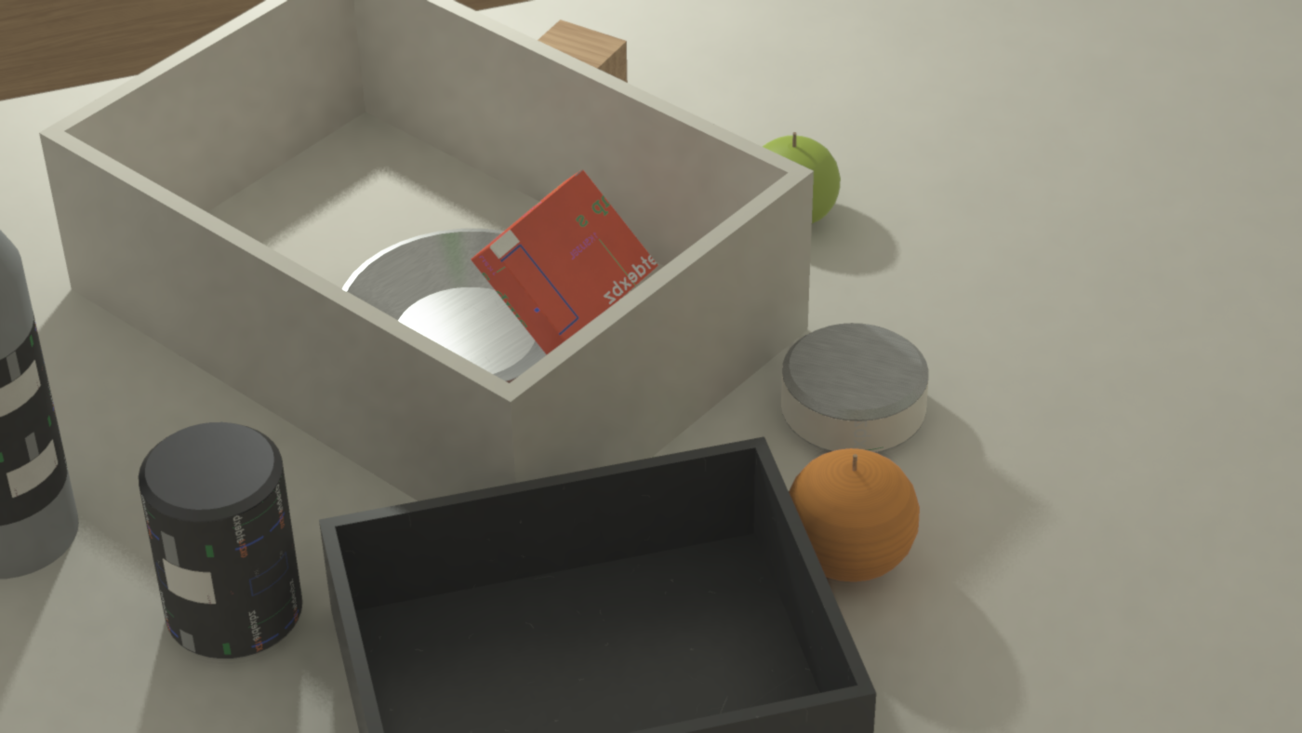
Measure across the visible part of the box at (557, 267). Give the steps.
Real size ≈ 8.7 cm
Endpoints: (509, 306), (620, 217)
Size in the image = √((620 - 509)² + (306 - 217)²) = 142 px
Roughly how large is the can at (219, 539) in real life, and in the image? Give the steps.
Real size ≈ 12.6 cm
Endpoints: (203, 423), (237, 657)
Size in the image = √((237 - 203)² + (657 - 423)²) = 236 px
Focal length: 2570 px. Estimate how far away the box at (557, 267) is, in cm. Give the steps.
Distance = focal length × real size / size in the image = 2570 × 8.7 / 142 = 157.5 cm
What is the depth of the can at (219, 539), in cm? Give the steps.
Distance = focal length × real size / size in the image = 2570 × 12.6 / 236 = 137.2 cm
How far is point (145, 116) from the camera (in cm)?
157.7
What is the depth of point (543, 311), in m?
1.487
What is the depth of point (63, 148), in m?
1.516
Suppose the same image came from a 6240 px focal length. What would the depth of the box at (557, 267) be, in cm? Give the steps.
Distance = focal length × real size / size in the image = 6240 × 8.7 / 142 = 382.3 cm
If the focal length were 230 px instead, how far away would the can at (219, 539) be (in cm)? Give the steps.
Distance = focal length × real size / size in the image = 230 × 12.6 / 236 = 12.3 cm
